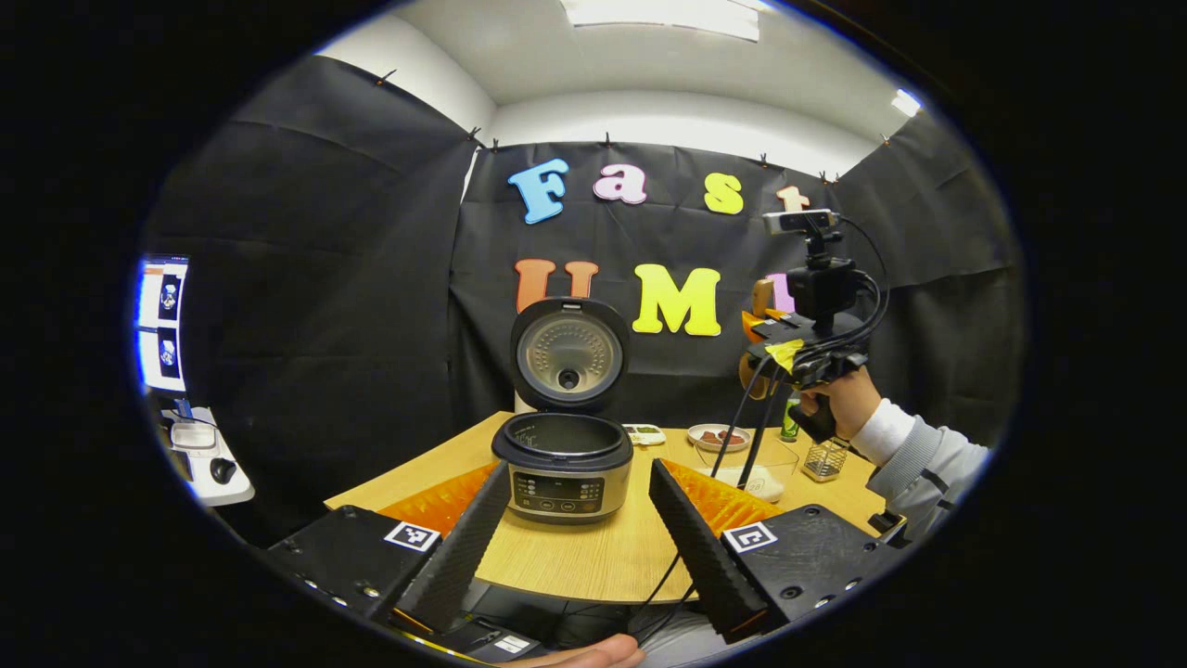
### Treating the picture as a map oriented with north at the top, which is further south: the lid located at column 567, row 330 or the rice cooker?
the rice cooker

### With a gradient filter shading the upper part of the frame, which of the lid or the rice cooker receives heavier shading?
the lid

### Flicking between left and right images of a stereo camera here, which would appear to jump less: the rice cooker or the lid?
the lid

### For the lid and the rice cooker to be equally far from the camera by moving only the lid, should the lid go toward the camera or away from the camera?
toward the camera

